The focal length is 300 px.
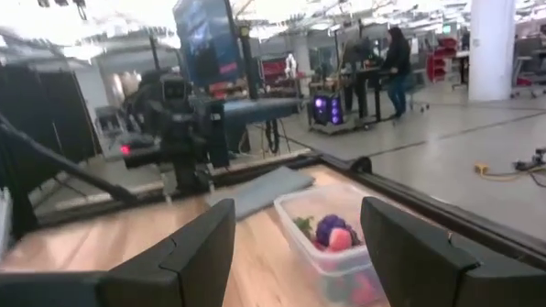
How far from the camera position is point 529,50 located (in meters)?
4.879

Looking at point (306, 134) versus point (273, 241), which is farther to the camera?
point (306, 134)

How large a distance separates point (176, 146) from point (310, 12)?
4.922 m

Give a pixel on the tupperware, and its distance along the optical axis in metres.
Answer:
[324,271], 0.306 metres

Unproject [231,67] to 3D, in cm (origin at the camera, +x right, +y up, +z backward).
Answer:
(-15.0, 31.1, -108.0)

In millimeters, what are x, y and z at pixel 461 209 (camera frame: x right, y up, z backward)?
(1389, -412, -2191)

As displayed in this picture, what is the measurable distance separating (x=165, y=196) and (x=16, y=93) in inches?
169.46

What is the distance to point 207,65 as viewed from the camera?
1.229 metres

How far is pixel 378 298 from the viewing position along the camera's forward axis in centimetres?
33.0

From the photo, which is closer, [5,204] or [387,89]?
[5,204]

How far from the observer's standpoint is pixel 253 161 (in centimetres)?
90.7

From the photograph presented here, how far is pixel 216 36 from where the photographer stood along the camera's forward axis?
3.661ft

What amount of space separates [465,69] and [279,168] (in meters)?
6.211

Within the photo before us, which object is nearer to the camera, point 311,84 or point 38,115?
point 38,115

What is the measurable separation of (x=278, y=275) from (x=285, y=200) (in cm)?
10.3

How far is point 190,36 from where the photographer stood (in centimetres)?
130.7

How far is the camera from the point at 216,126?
2.039 ft

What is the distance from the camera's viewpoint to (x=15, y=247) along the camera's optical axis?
591 mm
